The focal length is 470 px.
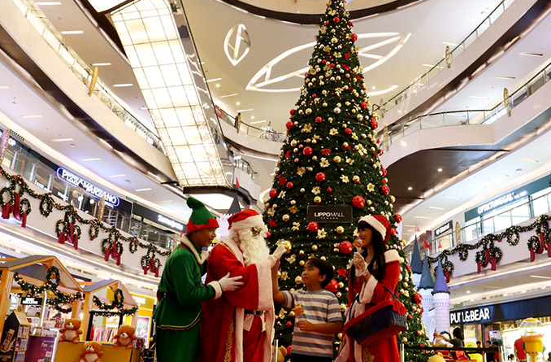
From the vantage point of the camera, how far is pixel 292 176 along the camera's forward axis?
6.21 m

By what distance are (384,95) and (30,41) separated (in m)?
16.5

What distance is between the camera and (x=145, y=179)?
61.8ft

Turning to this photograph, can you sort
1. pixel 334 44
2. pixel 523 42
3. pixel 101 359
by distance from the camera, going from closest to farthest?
pixel 101 359
pixel 334 44
pixel 523 42

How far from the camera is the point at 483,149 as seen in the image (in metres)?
16.1

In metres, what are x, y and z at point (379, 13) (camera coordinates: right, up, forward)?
(4.16, 6.62, 19.00)

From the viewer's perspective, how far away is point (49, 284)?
9859 mm

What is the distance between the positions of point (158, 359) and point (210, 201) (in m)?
15.6

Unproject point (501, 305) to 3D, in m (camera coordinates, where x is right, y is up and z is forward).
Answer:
(8.95, -4.95, 17.90)

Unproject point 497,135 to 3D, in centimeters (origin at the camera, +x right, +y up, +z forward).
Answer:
(751, 150, 1565)

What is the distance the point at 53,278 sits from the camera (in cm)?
993

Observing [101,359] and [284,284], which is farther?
[284,284]

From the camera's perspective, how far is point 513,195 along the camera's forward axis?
18.1 meters

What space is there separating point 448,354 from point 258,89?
18.8 meters

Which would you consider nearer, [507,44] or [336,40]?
[336,40]

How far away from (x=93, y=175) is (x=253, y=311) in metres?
17.7

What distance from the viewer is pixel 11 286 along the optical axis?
8939 mm

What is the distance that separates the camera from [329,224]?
226 inches

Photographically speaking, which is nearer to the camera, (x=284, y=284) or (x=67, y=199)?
(x=284, y=284)

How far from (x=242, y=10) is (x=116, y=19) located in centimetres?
704

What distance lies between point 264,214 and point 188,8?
51.4ft

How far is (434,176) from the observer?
18289 millimetres

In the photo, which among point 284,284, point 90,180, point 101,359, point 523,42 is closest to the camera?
point 101,359
